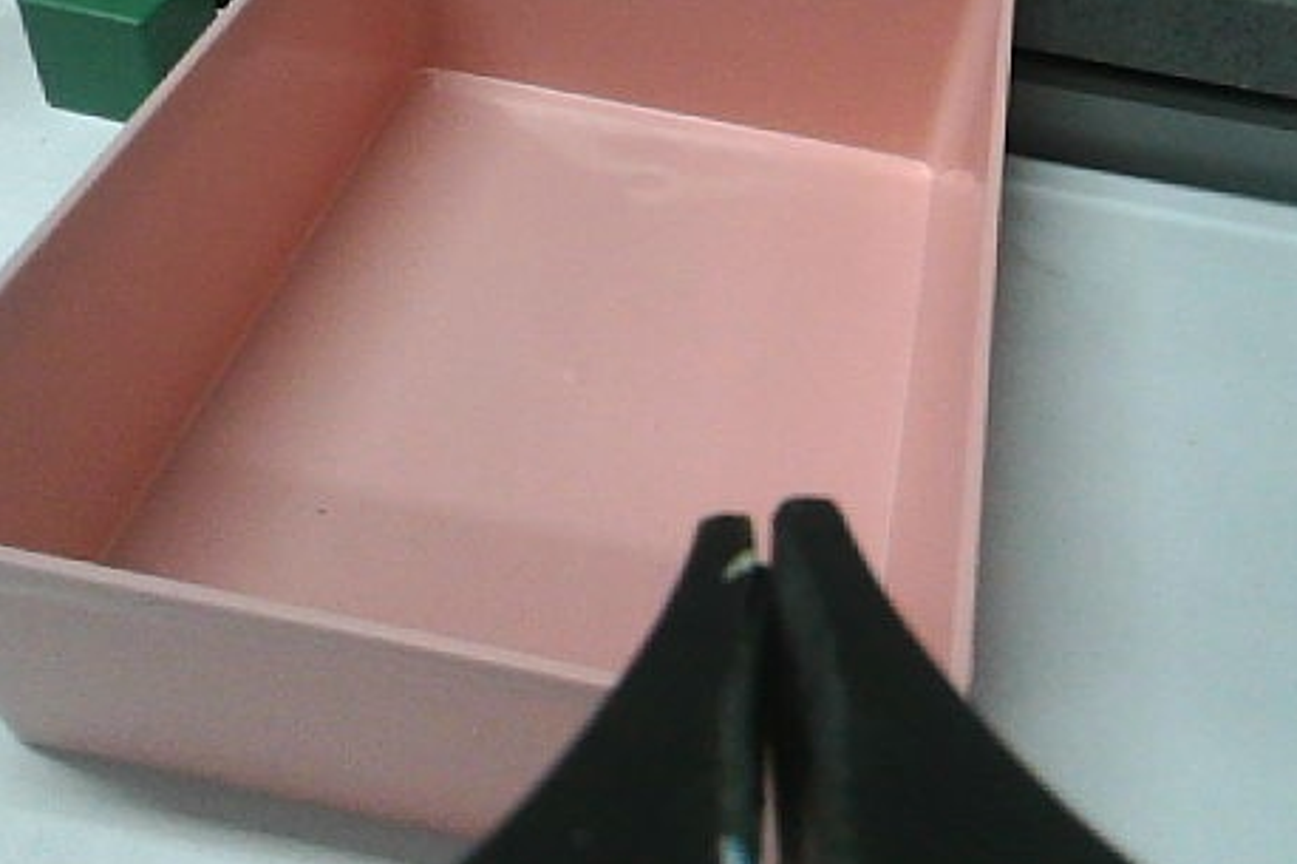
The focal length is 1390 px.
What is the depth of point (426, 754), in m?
0.320
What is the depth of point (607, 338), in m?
0.477
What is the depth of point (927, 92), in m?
0.549
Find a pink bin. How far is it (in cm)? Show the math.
Position in the image: (21, 335)
Edges: (10, 266), (983, 443)
Size in the image = √((983 − 10)² + (443 − 266)²) = 989 px
Actual size ≈ 24.0 cm
Depth = focal length × actual size ÷ size in the image = 1390 × 24.0 ÷ 989 = 33.7 cm
